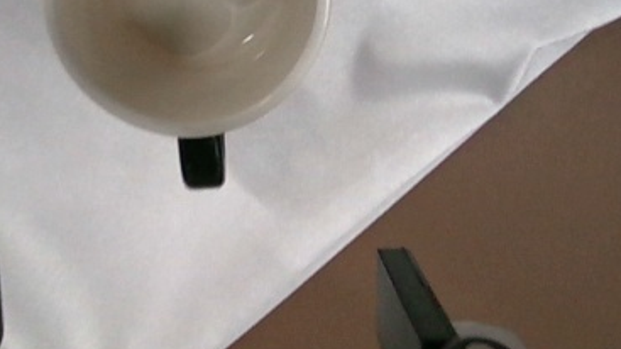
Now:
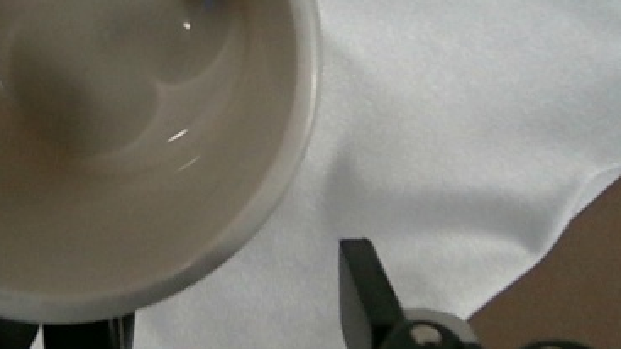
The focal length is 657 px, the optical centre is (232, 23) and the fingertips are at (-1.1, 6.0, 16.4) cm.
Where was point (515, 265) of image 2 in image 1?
[484, 111]
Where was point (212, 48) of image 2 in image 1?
out of view
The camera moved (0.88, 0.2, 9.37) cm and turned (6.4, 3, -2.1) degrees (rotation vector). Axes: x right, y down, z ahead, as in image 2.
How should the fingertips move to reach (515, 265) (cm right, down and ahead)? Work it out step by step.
In image 1: (484, 111)
Lens distortion: small
With the camera's turn undone = (484, 111) rotated by (-6.4, -3, 2.1) degrees = (446, 193)
Parallax in y = 193 - 265 = -72 px
Pixels from centre = 193 - 23 = 170 px
Depth = (focal length · move down - pixels from centre · move ahead) / parallax = (657 · 0.2 - 170 · 9.37) / (-72) = (131.4 - 1592.9) / (-72) = -1461.5 / (-72) = 20.3 cm
Right of the camera = (x - centre x) · depth / focal length = (515 - 232) · 20.3 / 657 = 8.7 cm
Down from the camera = (y - centre y) · depth / focal length = (265 - 23) · 20.3 / 657 = 7.5 cm
From the fingertips = (right, down, depth) - fingertips = (8.7, 7.5, 20.3) - (-1.1, 6.0, 16.4) = (9.8, 1.5, 3.9) cm
Between the fingers? no
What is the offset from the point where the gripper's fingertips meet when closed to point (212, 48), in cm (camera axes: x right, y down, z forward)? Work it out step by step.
In image 1: out of view, so can't triangulate
Depth ≈ 18.8 cm
Right of the camera = (x - centre x) · depth / focal length = (212 - 232) · 18.8 / 657 = -0.6 cm
Down from the camera = (y - centre y) · depth / focal length = (48 - 23) · 18.8 / 657 = 0.7 cm
From the fingertips = (right, down, depth) - fingertips = (-0.6, 0.7, 18.8) - (-1.1, 6.0, 16.4) = (0.5, -5.3, 2.4) cm
Between the fingers? no
